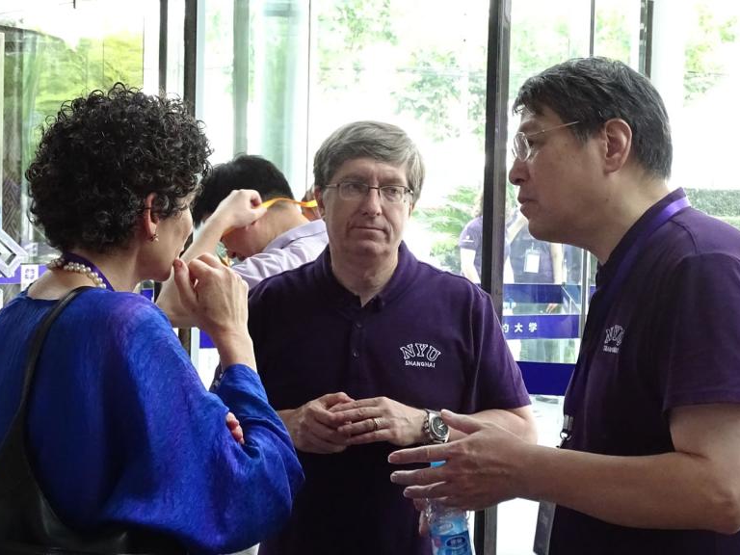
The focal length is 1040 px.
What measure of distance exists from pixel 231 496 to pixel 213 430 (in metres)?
0.11

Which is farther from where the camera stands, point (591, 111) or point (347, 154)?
point (347, 154)

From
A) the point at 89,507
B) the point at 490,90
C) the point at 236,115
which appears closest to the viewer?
the point at 89,507

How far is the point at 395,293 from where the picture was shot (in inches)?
102

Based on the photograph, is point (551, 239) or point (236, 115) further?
point (236, 115)

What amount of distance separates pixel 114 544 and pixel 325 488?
3.24ft

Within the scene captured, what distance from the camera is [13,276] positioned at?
17.9 ft

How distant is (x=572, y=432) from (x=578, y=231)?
366 mm

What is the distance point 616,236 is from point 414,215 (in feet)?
9.78

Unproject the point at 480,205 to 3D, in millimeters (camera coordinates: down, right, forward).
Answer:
(-315, 485, 4554)

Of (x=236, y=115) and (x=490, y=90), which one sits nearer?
(x=490, y=90)

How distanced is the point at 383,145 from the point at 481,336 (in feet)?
1.78

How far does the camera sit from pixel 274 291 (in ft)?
8.69

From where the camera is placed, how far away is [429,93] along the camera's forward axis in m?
4.78

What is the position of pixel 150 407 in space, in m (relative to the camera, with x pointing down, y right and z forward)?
(0.20, -0.33, 1.57)

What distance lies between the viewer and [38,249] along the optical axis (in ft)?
18.1

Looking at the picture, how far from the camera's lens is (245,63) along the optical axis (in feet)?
18.6

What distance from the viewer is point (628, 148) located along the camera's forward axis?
1.82 metres

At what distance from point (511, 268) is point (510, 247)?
0.10 metres

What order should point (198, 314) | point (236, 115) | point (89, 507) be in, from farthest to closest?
point (236, 115), point (198, 314), point (89, 507)

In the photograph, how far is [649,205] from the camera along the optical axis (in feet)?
6.01

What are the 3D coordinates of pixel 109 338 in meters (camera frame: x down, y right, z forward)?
(0.09, -0.39, 1.58)

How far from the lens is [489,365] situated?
259cm
